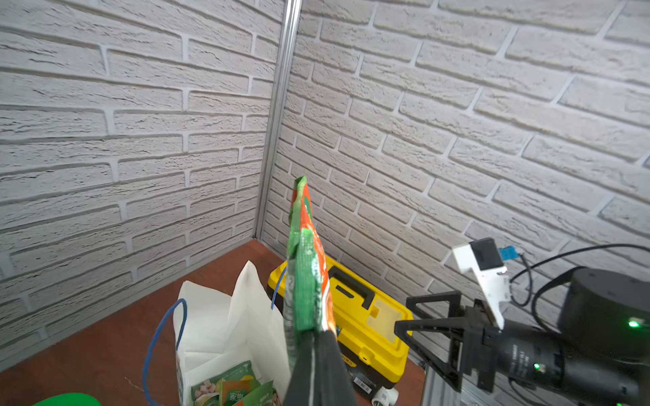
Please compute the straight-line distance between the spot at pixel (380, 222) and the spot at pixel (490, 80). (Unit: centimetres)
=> 37.9 cm.
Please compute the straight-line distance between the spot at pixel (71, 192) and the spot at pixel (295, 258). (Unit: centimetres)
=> 57.7 cm.
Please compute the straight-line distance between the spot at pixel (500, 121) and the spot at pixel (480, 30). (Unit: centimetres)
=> 16.6 cm.
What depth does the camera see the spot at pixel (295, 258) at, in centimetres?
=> 8.8 cm.
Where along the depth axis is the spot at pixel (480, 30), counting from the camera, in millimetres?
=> 436 mm.
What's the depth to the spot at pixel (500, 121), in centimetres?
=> 45.3 cm.
